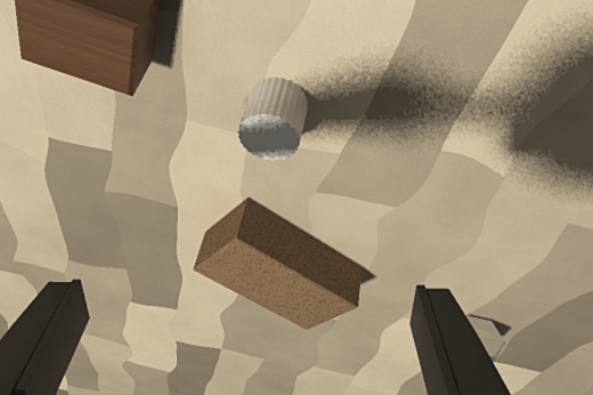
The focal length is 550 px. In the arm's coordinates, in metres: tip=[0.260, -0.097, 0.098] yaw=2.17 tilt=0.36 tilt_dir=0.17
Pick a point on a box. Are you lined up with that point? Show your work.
Box: at (278, 266)
Going straight down, the gripper lands at: (303, 75)
Offset right in the picture ~ -0.005 m
Offset up in the picture ~ -0.094 m
Picture right, in the arm's axes = (cos(yaw), sin(yaw)) = (cos(2.17), sin(2.17)) = (-0.564, 0.826)
Picture up, in the arm's axes = (-sin(yaw), cos(yaw)) = (-0.826, -0.564)
Move = offset right * picture right + offset up * picture up = -0.005 * (-0.564, 0.826) + (-0.094) * (-0.826, -0.564) = (0.080, 0.049) m
New position = tip + move = (0.260, -0.097) + (0.080, 0.049) = (0.340, -0.048) m
Distance to move = sqrt(0.080**2 + 0.049**2) = 0.094 m
Lined up (within 0.02 m)? 0.094 >= 0.02, so no
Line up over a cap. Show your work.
Cap: at (274, 119)
Going straight down, the gripper lands at: (303, 75)
Offset right in the picture ~ -0.008 m
Offset up in the picture ~ -0.004 m
Picture right, in the arm's axes = (cos(yaw), sin(yaw)) = (cos(2.17), sin(2.17)) = (-0.564, 0.826)
Picture up, in the arm's axes = (-sin(yaw), cos(yaw)) = (-0.826, -0.564)
Move = offset right * picture right + offset up * picture up = -0.008 * (-0.564, 0.826) + (-0.004) * (-0.826, -0.564) = (0.008, -0.004) m
New position = tip + move = (0.260, -0.097) + (0.008, -0.004) = (0.268, -0.101) m
Distance to move = sqrt(0.008**2 + (-0.004)**2) = 0.009 m
Lined up to begin with (within 0.02 m)? 0.009 < 0.02, so yes
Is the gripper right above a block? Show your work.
Block: at (90, 37)
Going straight down, the gripper lands at: (303, 75)
Offset right in the picture ~ -0.067 m
Offset up in the picture ~ 0.025 m
Picture right, in the arm's axes = (cos(yaw), sin(yaw)) = (cos(2.17), sin(2.17)) = (-0.564, 0.826)
Picture up, in the arm's axes = (-sin(yaw), cos(yaw)) = (-0.826, -0.564)
Move = offset right * picture right + offset up * picture up = -0.067 * (-0.564, 0.826) + 0.025 * (-0.826, -0.564) = (0.017, -0.069) m
New position = tip + move = (0.260, -0.097) + (0.017, -0.069) = (0.277, -0.166) m
Distance to move = sqrt(0.017**2 + (-0.069)**2) = 0.071 m
Lined up (within 0.02 m)? 0.071 >= 0.02, so no
